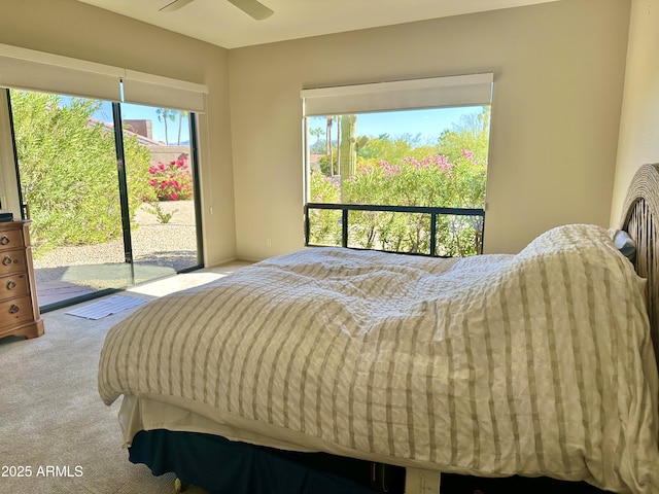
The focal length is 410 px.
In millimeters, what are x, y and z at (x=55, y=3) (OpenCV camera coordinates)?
(-2298, -2040, 3455)

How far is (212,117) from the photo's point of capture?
201 inches

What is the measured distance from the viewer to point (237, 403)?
1.37 meters

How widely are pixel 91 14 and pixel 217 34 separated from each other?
4.21ft

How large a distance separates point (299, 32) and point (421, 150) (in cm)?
186

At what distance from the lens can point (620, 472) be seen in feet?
3.33

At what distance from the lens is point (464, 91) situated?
404cm

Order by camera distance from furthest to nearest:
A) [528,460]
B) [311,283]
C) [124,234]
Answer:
[124,234]
[311,283]
[528,460]

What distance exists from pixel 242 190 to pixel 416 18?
2.91 metres

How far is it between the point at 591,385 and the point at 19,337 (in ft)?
12.3

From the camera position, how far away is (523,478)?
3.99ft

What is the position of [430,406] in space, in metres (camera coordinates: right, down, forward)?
(0.28, 0.44, 1.15)

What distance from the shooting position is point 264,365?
1.35m

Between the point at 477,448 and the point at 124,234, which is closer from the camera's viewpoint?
the point at 477,448

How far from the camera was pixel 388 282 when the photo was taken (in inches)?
78.7

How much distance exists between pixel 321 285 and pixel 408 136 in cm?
302

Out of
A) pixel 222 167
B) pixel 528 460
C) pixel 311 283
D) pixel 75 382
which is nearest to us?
pixel 528 460

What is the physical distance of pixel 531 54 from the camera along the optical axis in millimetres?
3799

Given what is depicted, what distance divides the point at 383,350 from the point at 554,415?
0.48m

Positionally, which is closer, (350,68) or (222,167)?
(350,68)

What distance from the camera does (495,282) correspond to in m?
1.32

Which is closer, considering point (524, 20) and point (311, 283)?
point (311, 283)

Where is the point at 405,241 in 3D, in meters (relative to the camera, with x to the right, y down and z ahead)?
(0.86, -0.06, 4.68)
